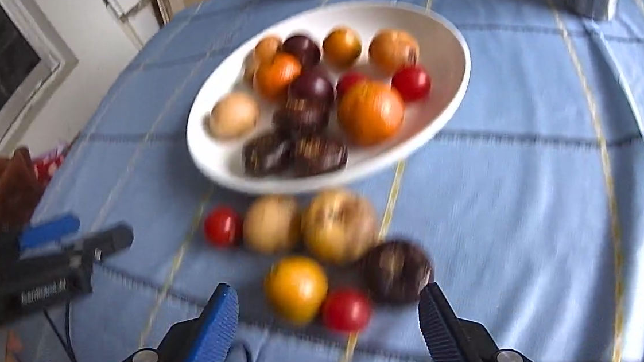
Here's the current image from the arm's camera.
(1) With y measured upward from the image's bottom edge, is the y of the dark purple fruit at pixel (x=303, y=47) less than the y of the red cherry tomato at pixel (x=345, y=311)?
Solution: no
(2) If a banner gradually covered the image from the bottom up, which of the red cherry tomato at pixel (x=345, y=311) or the dark purple fruit at pixel (x=303, y=47) would be hidden first?
Solution: the red cherry tomato
(3) Would the white oval dish at pixel (x=443, y=50) be cut away before the middle if you cropped the photo bit by bit from its left side?
Solution: no
